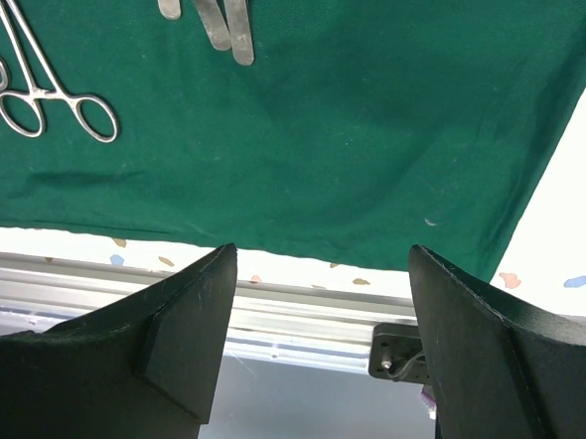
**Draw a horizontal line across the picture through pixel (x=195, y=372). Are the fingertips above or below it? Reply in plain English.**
In the picture, the fingertips are above pixel (x=195, y=372).

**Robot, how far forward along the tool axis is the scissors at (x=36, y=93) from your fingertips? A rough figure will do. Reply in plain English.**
The axial distance from the jaws to the scissors at (x=36, y=93) is 10 centimetres.

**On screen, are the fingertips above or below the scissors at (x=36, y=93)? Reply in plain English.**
The fingertips appear below the scissors at (x=36, y=93) in the picture.

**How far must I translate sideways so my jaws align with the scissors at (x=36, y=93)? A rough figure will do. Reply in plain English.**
In the left-right direction, the scissors at (x=36, y=93) are displaced from the claw by 16 centimetres left.

